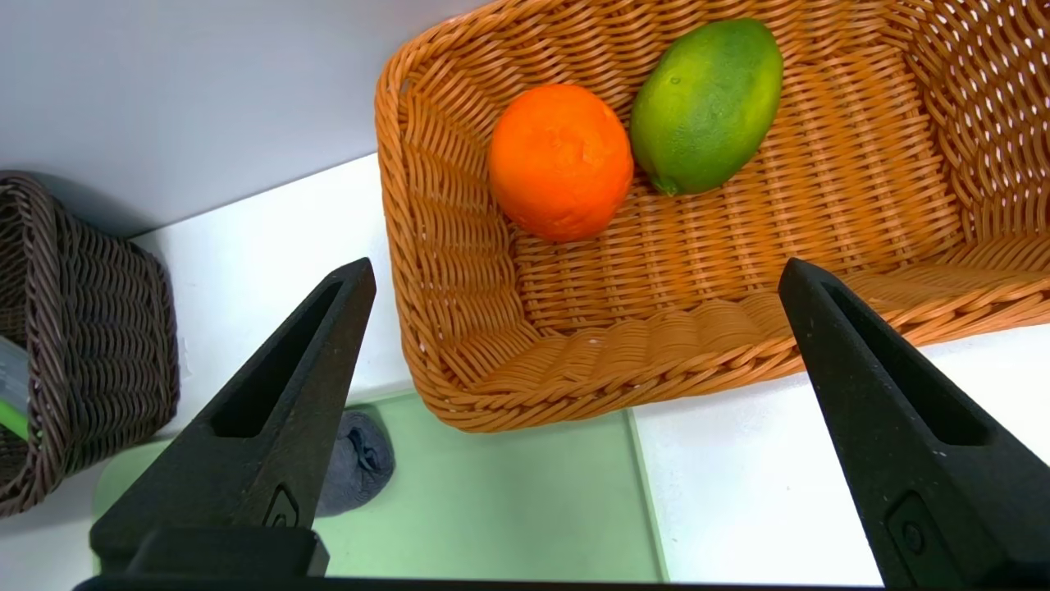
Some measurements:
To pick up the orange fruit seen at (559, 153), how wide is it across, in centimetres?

6.9 cm

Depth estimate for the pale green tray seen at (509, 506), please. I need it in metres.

0.301 m

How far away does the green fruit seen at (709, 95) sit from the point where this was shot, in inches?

9.1 in

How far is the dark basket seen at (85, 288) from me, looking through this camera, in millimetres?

320 mm

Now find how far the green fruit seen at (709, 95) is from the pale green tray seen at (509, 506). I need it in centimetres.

23.5 cm

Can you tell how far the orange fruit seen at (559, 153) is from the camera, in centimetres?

23.9 cm

